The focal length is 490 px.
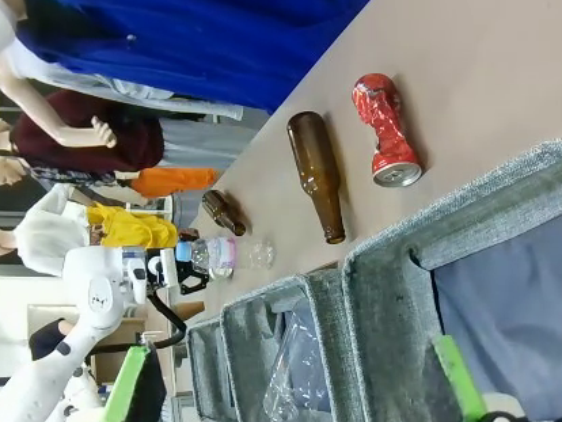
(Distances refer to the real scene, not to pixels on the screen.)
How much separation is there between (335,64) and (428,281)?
1.140 feet

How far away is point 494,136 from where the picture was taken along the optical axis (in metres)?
0.416

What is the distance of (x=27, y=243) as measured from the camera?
7.752 feet

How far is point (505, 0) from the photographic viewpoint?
397mm

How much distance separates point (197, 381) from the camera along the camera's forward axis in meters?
1.047

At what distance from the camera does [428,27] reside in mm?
498

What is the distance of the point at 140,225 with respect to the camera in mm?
2611

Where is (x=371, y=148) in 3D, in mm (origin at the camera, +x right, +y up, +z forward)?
(111, 77, 598)

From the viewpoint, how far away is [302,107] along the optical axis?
76.6 centimetres

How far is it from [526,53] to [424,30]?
0.149 metres

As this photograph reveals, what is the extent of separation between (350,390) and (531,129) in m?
0.330

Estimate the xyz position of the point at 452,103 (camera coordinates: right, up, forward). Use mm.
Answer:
(172, 108, 466)

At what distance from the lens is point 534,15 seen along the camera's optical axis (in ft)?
1.207

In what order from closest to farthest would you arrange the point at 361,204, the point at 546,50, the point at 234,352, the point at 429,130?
the point at 546,50
the point at 429,130
the point at 361,204
the point at 234,352

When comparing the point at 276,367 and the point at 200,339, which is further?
the point at 200,339

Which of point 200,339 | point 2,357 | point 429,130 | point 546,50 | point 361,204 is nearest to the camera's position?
point 546,50

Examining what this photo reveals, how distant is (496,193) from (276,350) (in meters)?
0.523

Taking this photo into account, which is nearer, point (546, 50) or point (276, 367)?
point (546, 50)

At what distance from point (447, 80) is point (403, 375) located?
11.97 inches

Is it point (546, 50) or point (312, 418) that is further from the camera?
point (312, 418)

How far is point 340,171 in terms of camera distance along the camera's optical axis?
0.662 metres

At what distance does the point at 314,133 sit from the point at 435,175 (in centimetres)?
21.8

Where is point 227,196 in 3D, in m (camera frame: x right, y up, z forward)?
(-0.118, 0.033, 1.083)
